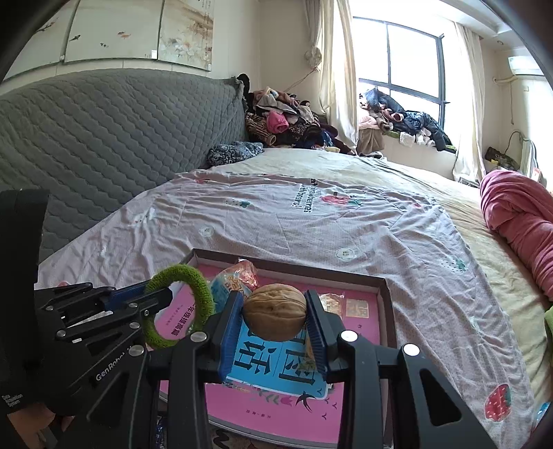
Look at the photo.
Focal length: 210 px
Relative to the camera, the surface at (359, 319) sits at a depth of 0.25 m.
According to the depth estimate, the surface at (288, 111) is 1.54 m from the camera.
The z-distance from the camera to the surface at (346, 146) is 1.80 m.
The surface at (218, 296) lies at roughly 0.24 m from the camera.
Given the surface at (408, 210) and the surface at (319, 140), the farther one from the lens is the surface at (319, 140).
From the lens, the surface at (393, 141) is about 2.04 m away.
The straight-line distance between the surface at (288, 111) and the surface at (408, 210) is 1.45 m.
